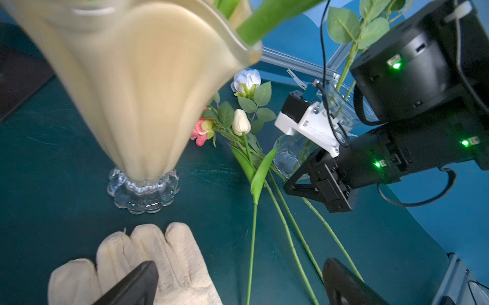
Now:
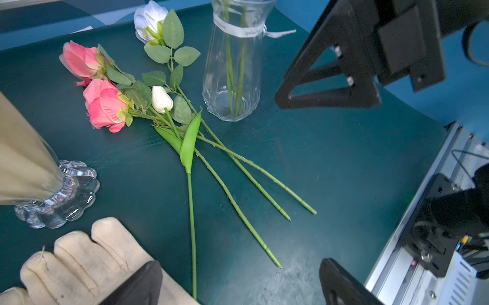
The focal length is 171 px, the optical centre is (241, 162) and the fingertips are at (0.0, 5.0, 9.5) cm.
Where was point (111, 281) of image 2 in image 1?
[174, 290]
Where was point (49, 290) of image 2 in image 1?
[116, 276]
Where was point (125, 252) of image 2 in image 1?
[191, 264]
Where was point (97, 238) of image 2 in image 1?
[171, 240]
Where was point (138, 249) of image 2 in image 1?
[204, 267]
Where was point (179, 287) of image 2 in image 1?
out of view
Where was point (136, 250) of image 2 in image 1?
[202, 267]
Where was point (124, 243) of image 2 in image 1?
[192, 255]
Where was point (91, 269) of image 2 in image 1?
[160, 269]
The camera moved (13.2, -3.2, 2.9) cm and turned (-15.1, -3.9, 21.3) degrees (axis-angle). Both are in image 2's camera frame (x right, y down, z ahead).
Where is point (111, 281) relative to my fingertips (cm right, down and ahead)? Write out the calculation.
Match in image 1: (174, 290)
Lens distortion: small
Corrected for the turn = (174, 290) rotated by (15.1, 3.9, -21.3) degrees = (231, 240)
Parallax in x = 231 − 111 = 120 px
Pixels from centre = 231 − 241 = -10 px
Depth = (focal length × move right − pixels from centre × move ahead) ÷ parallax = (171 × 13.2 − (-10) × 2.9) ÷ 120 = (2257.2 − (-29)) ÷ 120 = 2286.2 ÷ 120 = 19.1 cm
Right of the camera ≈ -14.6 cm
Down from the camera ≈ 12.5 cm
Offset = (right, down, depth) − fingertips = (-14.6, 12.5, 19.1) − (0.0, 5.0, 9.5) = (-14.6, 7.5, 9.6) cm
Between the fingers? no
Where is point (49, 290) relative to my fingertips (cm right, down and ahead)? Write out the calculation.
Match in image 1: (116, 276)
Lens distortion: small
Corrected for the turn = (116, 276) rotated by (15.1, 3.9, -21.3) degrees = (182, 245)
Parallax in x = 182 − 49 = 133 px
Pixels from centre = 182 − 241 = -59 px
Depth = (focal length × move right − pixels from centre × move ahead) ÷ parallax = (171 × 13.2 − (-59) × 2.9) ÷ 133 = (2257.2 − (-171.1)) ÷ 133 = 2428.3 ÷ 133 = 18.3 cm
Right of the camera ≈ -20.8 cm
Down from the camera ≈ 12.9 cm
Offset = (right, down, depth) − fingertips = (-20.8, 12.9, 18.3) − (0.0, 5.0, 9.5) = (-20.8, 7.9, 8.8) cm
Between the fingers? no
